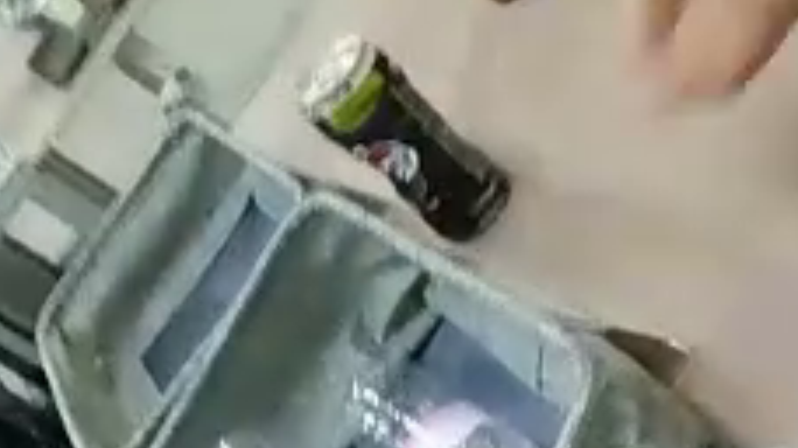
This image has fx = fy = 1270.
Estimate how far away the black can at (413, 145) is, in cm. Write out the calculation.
Physical span ≈ 13.8 cm
Endpoints: (319, 63), (496, 217)
Apparent span = √((496 - 319)² + (217 - 63)²) = 235 px
Depth = focal length · physical span / apparent span = 1270 · 13.8 / 235 = 74.6 cm
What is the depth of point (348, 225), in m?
0.683
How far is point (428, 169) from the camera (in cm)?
71.0
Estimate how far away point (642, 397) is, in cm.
44.6
